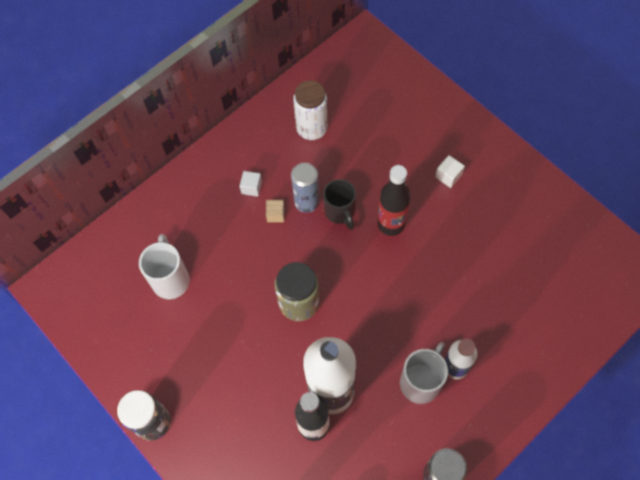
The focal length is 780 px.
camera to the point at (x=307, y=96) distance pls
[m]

1.64 m

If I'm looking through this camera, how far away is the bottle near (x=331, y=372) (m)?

1.28 m

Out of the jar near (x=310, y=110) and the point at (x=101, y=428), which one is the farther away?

The point at (x=101, y=428)

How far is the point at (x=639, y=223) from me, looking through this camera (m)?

2.51 m

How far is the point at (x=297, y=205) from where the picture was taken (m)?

1.68 m

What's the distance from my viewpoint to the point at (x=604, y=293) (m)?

1.60 m

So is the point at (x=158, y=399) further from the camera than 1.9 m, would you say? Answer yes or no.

No

